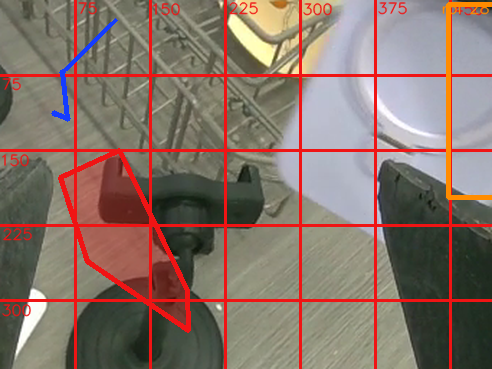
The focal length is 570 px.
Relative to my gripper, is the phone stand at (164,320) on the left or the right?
left
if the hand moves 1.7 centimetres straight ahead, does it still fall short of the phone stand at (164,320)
yes
